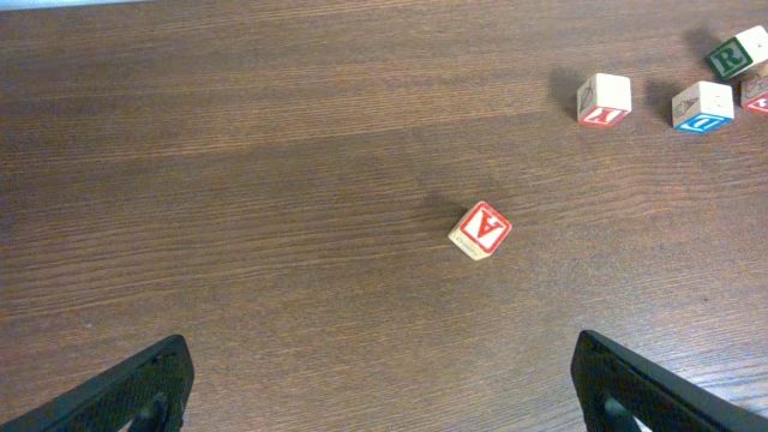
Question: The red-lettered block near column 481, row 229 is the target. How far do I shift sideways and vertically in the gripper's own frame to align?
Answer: 7.0 centimetres to the right, 5.9 centimetres down.

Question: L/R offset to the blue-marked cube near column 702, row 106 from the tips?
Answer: 26.7 centimetres to the right.

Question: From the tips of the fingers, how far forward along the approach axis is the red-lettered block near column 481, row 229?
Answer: 17.7 centimetres.

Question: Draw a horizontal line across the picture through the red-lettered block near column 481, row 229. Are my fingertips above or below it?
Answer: Below.

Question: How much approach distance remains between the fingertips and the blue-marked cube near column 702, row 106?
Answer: 26.2 centimetres.

